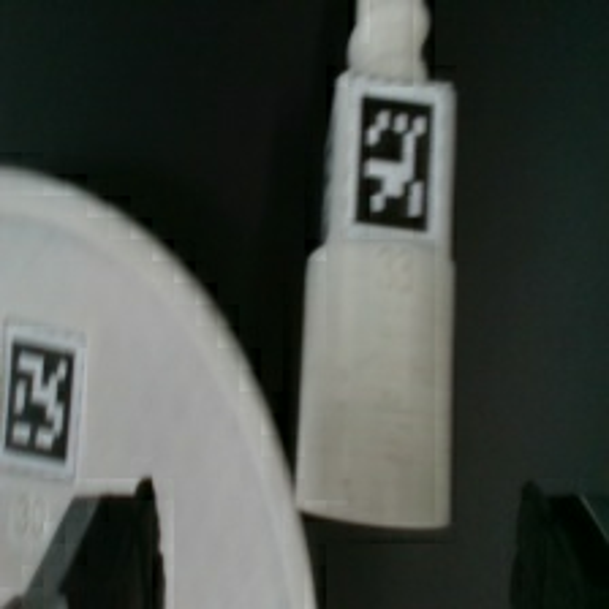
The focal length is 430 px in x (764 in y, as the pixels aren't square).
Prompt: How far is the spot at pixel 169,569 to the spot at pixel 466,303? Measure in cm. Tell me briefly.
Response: That's roughly 11 cm.

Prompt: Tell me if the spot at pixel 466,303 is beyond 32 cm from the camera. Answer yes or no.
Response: No.

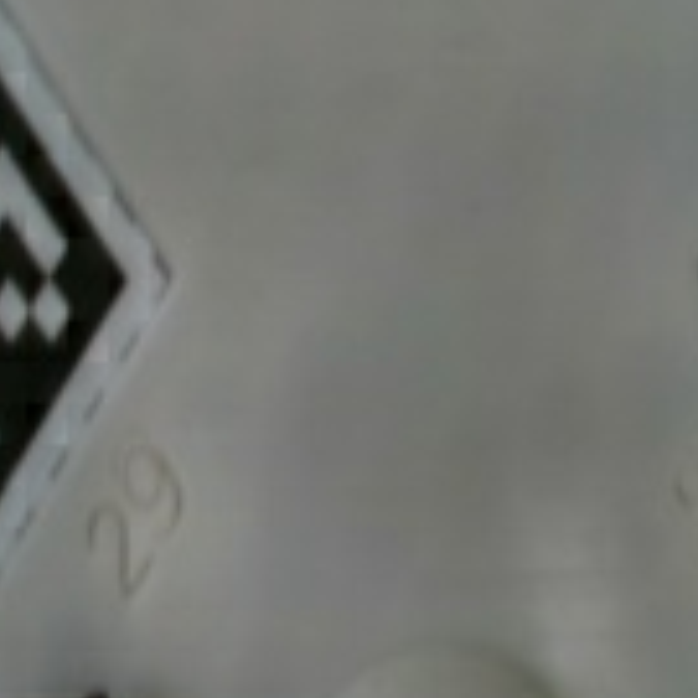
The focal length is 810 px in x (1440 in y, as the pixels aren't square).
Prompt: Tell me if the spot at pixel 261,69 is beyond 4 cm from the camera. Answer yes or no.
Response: Yes.

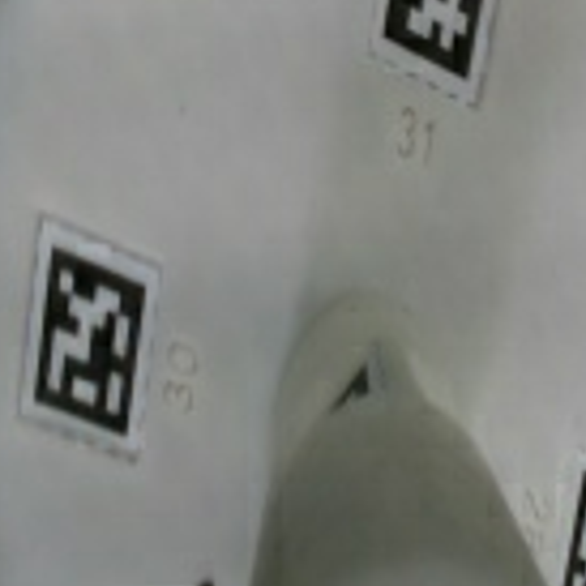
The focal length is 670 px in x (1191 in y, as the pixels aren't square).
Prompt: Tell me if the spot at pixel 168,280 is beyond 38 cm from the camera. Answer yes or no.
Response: No.

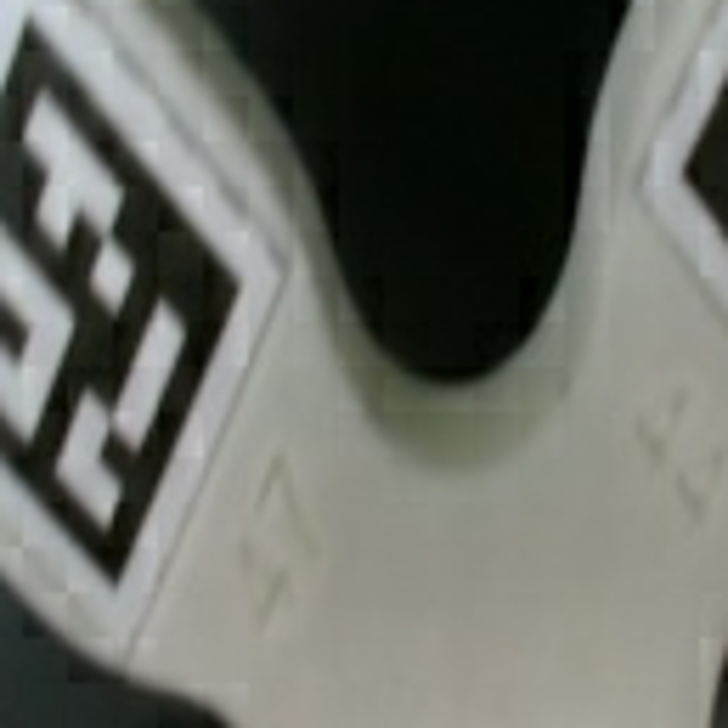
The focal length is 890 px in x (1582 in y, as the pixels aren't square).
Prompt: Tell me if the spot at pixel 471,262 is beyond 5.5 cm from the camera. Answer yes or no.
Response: Yes.

